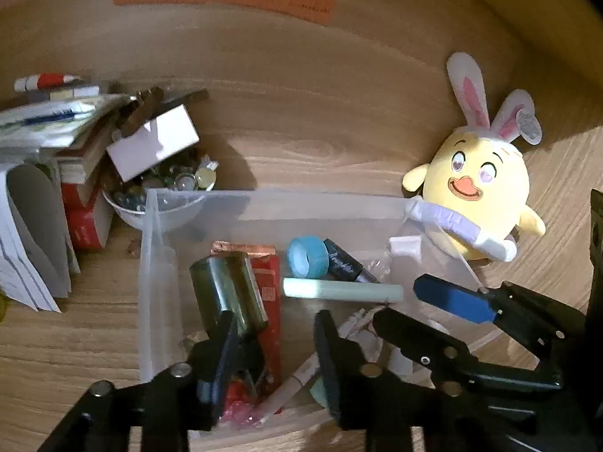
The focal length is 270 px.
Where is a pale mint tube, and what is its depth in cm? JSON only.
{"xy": [293, 288], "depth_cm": 21.7}
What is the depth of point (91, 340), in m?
0.165
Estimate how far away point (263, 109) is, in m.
0.263
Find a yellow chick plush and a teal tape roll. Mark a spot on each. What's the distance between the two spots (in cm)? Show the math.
Yellow chick plush: pixel (476, 175), depth ≈ 25.5 cm
Teal tape roll: pixel (308, 258), depth ≈ 22.3 cm
Difference across the image ≈ 23.3 cm
Depth difference = 25.5 − 22.3 = 3.2 cm
Distance = √(difference across the image² + depth difference²) = √(23.3² + 3.2²) = 23.5 cm
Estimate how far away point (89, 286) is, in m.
0.195
